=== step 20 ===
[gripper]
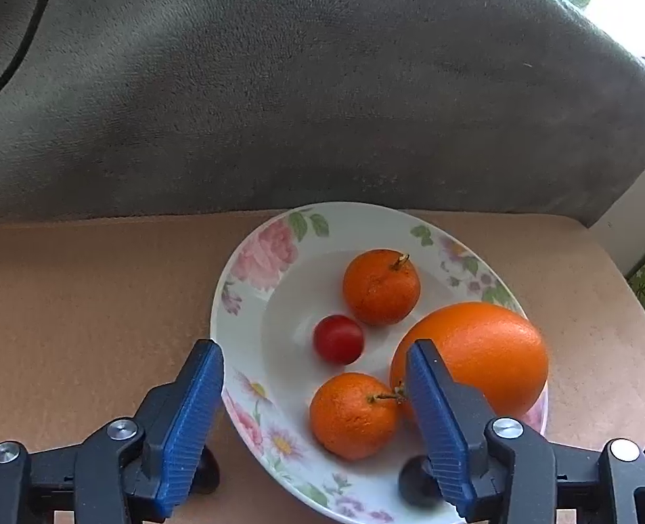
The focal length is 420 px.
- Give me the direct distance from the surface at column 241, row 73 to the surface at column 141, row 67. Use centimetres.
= 4.0
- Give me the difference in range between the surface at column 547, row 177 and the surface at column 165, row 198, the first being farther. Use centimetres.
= 10.7
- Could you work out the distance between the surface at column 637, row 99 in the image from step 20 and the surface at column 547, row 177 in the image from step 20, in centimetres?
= 11.2
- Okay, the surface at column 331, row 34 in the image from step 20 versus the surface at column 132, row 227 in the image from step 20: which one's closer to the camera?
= surface at column 331, row 34 in the image from step 20
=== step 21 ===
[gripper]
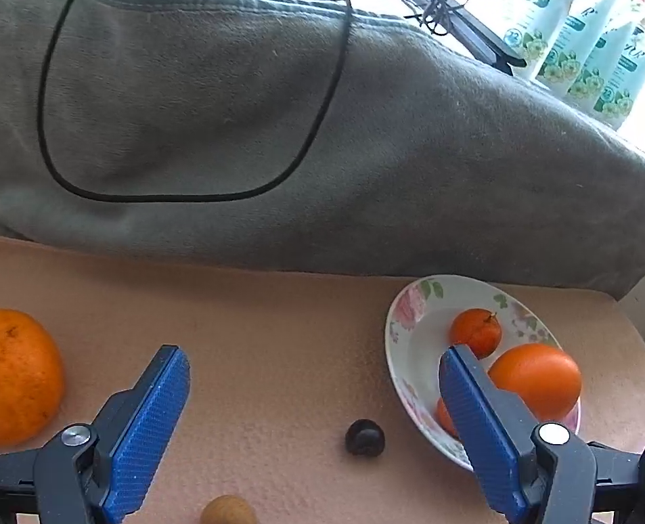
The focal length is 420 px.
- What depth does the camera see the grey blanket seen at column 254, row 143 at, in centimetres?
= 23.4
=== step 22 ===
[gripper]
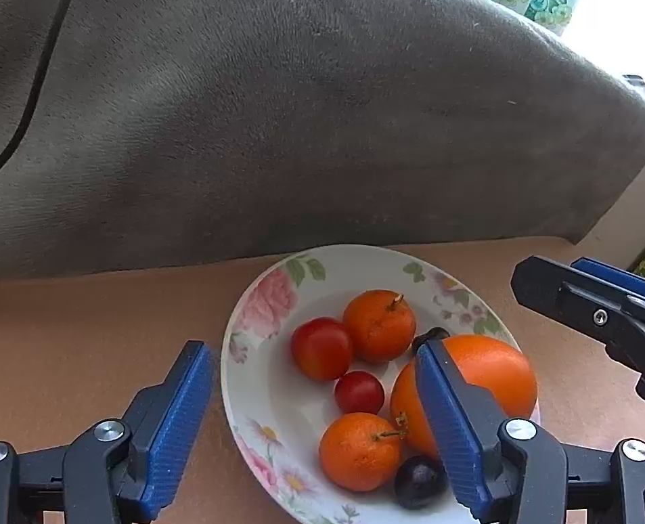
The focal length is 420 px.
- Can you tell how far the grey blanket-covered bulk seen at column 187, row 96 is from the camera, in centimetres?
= 14.2
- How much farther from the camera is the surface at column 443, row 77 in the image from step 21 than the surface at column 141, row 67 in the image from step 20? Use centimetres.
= 9.3
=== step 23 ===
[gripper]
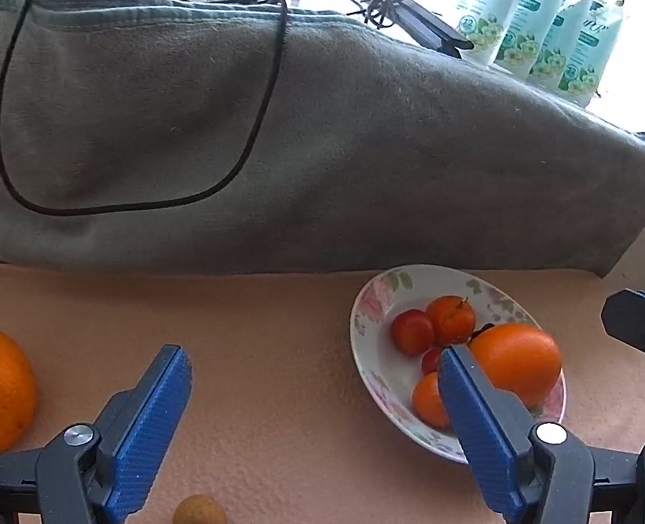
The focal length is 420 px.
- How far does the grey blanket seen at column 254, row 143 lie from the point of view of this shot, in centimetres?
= 24.3
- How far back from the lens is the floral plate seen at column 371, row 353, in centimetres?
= 26.9
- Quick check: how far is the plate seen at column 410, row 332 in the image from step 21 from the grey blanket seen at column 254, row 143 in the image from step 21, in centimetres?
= 17.0
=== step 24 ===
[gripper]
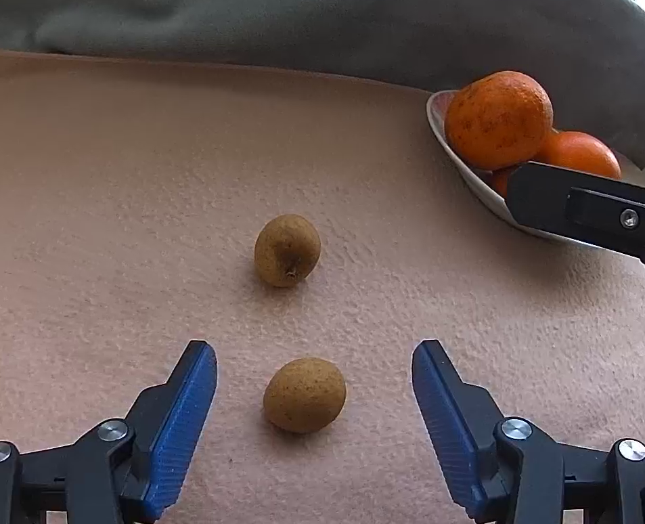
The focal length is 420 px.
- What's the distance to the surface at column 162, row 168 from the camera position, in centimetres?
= 20.3
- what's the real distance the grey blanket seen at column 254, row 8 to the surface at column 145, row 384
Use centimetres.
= 23.6
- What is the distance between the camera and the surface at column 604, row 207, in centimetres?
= 9.0
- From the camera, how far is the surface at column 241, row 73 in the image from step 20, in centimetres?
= 15.2
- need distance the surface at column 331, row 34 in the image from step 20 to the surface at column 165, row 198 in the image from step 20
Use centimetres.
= 11.3
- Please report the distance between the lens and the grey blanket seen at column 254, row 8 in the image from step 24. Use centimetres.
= 23.6
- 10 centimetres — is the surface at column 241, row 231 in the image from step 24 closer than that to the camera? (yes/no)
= no
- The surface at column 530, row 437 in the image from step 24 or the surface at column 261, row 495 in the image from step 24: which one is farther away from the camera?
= surface at column 261, row 495 in the image from step 24
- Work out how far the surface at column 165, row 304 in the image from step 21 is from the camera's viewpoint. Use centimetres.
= 26.5
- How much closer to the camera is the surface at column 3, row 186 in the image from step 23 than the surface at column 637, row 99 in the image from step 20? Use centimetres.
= 3.8
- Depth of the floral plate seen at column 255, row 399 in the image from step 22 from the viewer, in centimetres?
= 17.8
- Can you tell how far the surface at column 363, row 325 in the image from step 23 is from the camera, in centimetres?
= 28.1
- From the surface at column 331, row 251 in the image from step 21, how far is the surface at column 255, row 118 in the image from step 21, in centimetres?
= 10.8
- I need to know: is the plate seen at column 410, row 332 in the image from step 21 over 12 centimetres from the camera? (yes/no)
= yes
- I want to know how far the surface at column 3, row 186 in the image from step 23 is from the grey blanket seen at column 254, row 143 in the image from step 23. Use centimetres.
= 17.7
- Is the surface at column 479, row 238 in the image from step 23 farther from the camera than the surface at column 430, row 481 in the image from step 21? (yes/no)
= yes
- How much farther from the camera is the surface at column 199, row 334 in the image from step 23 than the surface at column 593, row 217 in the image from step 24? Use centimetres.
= 17.4
